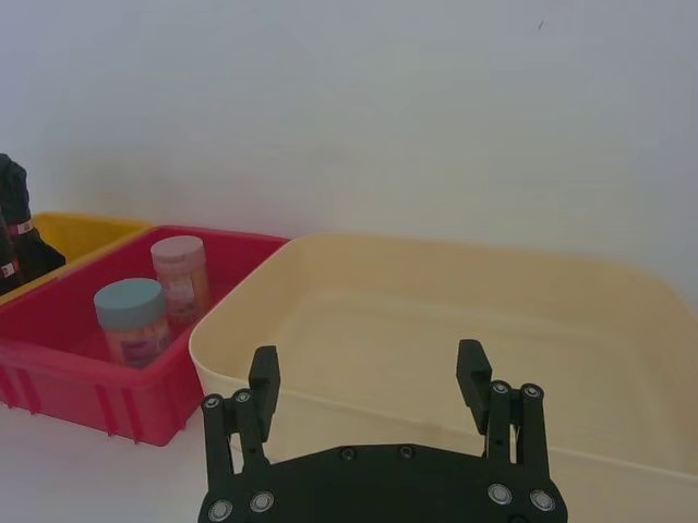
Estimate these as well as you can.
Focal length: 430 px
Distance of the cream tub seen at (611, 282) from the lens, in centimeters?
41.0 cm
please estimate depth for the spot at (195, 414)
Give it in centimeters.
33.2 cm
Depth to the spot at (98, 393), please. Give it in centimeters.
28.2 cm
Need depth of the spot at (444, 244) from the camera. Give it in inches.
17.5 in
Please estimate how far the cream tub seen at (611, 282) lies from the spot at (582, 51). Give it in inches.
8.3 in
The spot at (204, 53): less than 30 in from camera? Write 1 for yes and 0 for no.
1
